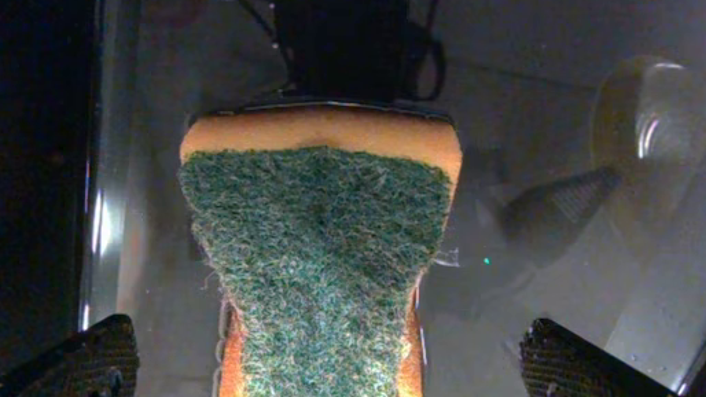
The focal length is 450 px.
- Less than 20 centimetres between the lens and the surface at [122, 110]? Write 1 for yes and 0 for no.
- 1
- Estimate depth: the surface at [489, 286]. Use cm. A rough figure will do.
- 12 centimetres
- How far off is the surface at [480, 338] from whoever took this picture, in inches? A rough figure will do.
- 5 inches
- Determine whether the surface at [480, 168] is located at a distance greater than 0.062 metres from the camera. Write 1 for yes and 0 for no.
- 1
